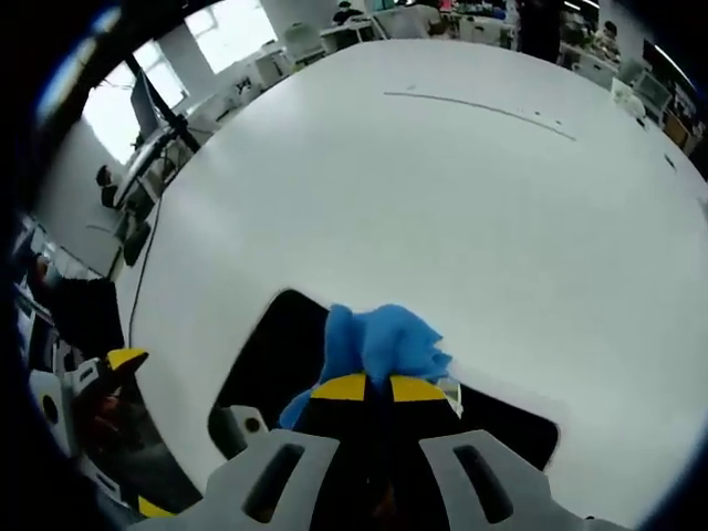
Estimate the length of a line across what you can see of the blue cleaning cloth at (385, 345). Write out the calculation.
Real size ≈ 5.7 cm
Endpoints: (325, 345), (433, 345)
Apparent size = 433 − 325 = 108 px
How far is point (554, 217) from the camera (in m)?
0.148
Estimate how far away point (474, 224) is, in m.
0.164
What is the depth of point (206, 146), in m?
0.417
